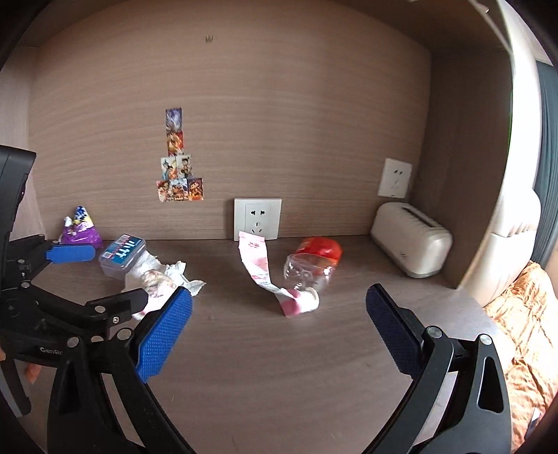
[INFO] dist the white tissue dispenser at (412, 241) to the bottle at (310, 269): 210 mm.
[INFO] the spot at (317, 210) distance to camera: 421 mm.
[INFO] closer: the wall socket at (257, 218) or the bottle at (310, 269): The bottle.
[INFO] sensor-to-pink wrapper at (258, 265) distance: 309 mm.
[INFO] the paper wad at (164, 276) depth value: 239 mm.
